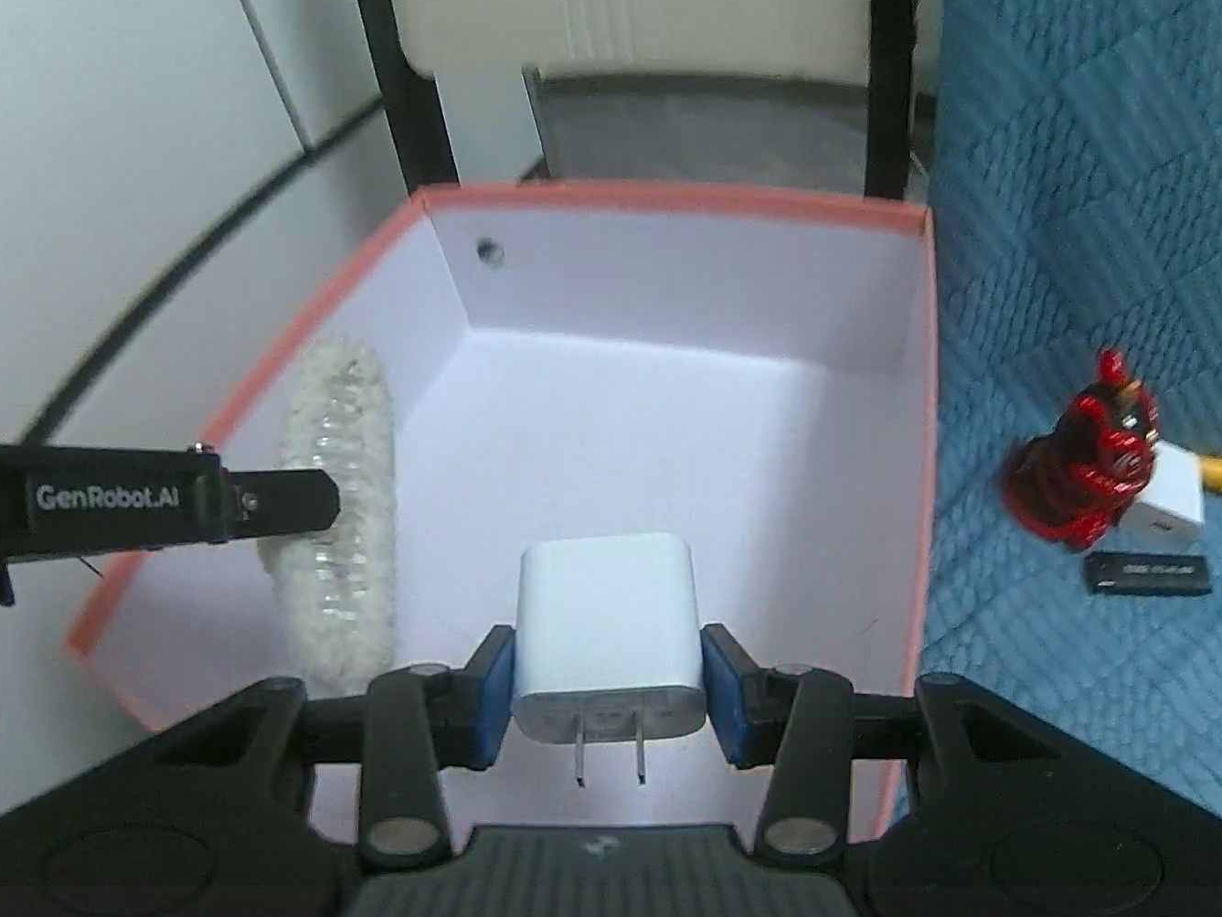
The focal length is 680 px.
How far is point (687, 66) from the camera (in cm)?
32.7
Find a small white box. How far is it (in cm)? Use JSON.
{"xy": [1171, 512], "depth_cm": 27.3}
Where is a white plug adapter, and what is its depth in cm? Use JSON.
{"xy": [607, 635], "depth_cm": 12.6}
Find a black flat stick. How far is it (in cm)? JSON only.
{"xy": [1152, 570], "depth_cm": 27.2}
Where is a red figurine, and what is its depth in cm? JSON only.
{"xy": [1082, 470], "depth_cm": 27.4}
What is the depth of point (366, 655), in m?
0.20
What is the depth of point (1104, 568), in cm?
28.3
